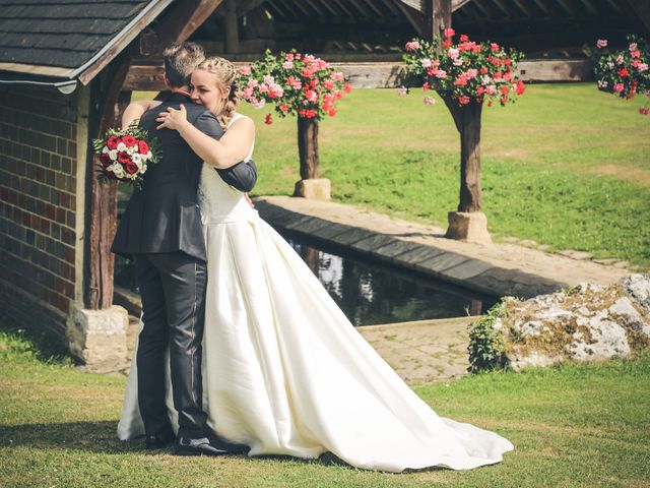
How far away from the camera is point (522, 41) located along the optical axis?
15.0 metres

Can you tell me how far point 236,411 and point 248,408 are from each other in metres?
0.09

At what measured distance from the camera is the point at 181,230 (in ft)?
16.1

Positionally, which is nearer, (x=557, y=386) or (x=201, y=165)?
(x=201, y=165)

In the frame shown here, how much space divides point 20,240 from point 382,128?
49.4 feet

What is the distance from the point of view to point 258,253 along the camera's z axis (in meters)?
5.14

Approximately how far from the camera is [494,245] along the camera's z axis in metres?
14.1

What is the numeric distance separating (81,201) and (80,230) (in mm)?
246

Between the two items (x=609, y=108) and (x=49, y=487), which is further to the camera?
(x=609, y=108)

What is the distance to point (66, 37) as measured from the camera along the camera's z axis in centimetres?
847

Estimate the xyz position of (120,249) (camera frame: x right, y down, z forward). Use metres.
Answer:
(-0.99, 0.03, 5.02)

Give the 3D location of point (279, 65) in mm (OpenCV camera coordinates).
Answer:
(-488, -1924, 11234)

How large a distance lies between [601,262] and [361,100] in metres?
17.0

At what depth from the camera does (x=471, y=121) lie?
45.4 ft

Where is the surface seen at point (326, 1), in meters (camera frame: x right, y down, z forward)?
(0.02, -3.73, 16.05)

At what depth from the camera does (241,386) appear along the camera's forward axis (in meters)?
5.02

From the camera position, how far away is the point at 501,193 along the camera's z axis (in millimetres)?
17203

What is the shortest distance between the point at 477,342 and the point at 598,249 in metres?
6.22

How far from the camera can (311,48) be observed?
16781mm

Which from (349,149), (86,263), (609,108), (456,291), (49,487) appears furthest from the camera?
(609,108)

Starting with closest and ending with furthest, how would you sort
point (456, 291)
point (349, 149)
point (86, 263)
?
point (86, 263), point (456, 291), point (349, 149)

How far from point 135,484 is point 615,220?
11894 mm

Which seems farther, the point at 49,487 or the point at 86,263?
the point at 86,263
